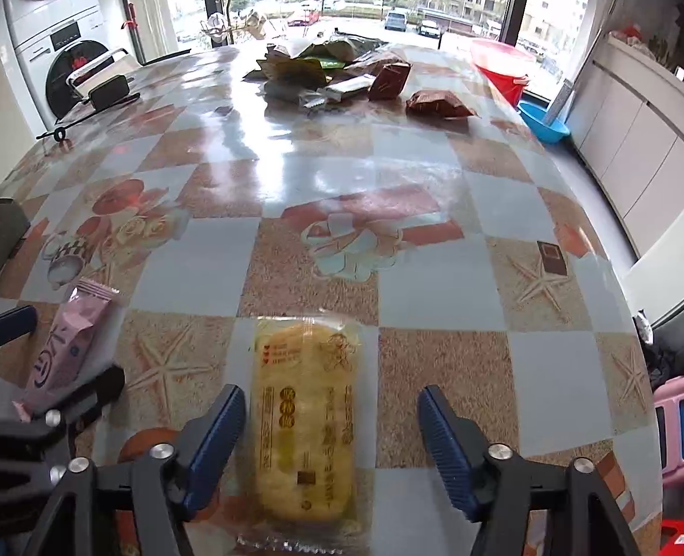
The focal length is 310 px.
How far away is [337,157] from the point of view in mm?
206

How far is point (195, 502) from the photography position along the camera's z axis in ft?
0.184

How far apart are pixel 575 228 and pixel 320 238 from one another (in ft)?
0.617

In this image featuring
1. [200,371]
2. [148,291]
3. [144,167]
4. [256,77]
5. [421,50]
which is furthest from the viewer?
[421,50]

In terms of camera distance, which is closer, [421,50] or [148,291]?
[148,291]

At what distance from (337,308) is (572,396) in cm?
12.8

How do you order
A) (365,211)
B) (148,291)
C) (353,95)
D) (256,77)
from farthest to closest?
1. (256,77)
2. (353,95)
3. (365,211)
4. (148,291)

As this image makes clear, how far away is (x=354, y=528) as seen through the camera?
0.087 metres

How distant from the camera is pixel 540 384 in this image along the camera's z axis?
119 millimetres

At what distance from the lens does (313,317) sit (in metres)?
0.137

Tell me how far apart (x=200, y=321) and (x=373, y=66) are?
1.142 feet

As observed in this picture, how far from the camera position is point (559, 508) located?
49 millimetres

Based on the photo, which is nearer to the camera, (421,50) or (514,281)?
(514,281)

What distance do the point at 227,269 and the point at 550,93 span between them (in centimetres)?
224.3

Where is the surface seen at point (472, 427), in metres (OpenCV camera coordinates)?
(0.041, 0.045, 0.082)

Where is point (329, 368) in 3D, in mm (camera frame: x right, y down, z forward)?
(-4, 33, 110)

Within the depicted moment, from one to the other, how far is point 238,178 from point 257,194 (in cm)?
2.4

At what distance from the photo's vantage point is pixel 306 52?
354mm

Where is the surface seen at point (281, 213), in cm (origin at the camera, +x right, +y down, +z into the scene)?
(-3.4, -3.7, 17.3)

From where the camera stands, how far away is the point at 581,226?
7.27 inches

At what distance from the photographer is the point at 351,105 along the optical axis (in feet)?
0.856

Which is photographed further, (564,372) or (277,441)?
(564,372)

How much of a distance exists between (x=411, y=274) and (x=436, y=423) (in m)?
0.079
